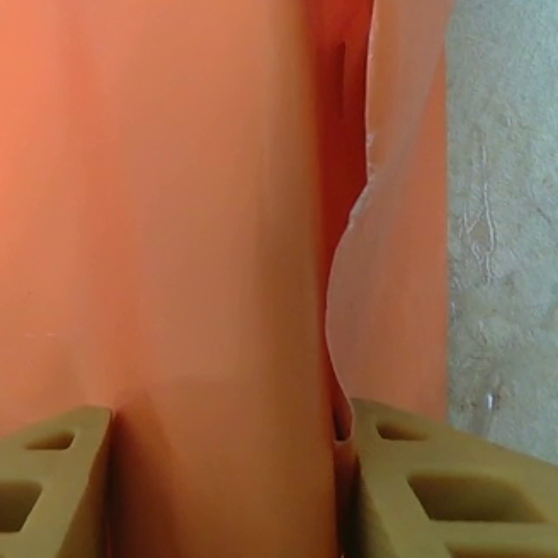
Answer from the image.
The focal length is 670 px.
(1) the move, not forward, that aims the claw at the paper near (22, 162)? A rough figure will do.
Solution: left by 0.03 m and up by 0.03 m
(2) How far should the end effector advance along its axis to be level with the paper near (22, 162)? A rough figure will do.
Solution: 0.03 m
